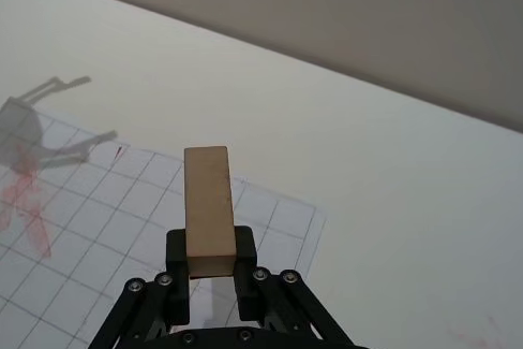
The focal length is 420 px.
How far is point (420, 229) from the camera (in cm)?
26.1
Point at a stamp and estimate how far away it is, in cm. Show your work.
Pixel: (209, 202)
Opposite edges: (205, 148), (213, 276)
Size in pixels = √((213 − 205)² + (276 − 148)²) = 128 px
Physical size ≈ 5.0 cm
Depth = focal length × physical size / size in pixels = 420 × 5.0 / 128 = 16.4 cm
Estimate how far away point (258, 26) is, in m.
0.390
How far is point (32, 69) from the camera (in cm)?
37.6
